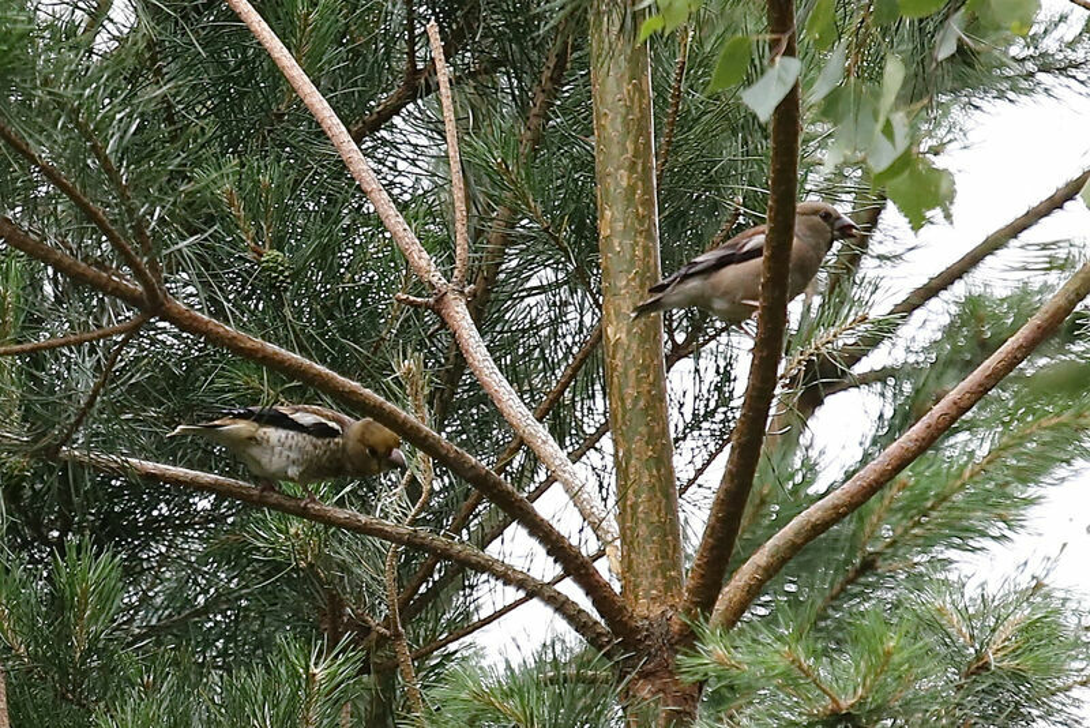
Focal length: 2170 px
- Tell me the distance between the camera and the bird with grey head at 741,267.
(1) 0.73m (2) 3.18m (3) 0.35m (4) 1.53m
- 4
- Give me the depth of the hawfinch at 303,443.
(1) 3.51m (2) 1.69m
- 2
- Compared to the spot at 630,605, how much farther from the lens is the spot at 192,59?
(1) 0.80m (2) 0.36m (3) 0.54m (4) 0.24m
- 4
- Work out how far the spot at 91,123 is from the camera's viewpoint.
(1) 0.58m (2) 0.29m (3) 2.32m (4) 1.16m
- 4
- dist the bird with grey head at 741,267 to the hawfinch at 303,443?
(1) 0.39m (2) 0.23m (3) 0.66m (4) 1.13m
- 1
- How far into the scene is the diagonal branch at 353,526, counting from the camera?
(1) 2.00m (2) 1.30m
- 2
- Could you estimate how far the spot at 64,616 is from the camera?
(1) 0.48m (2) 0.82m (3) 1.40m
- 3
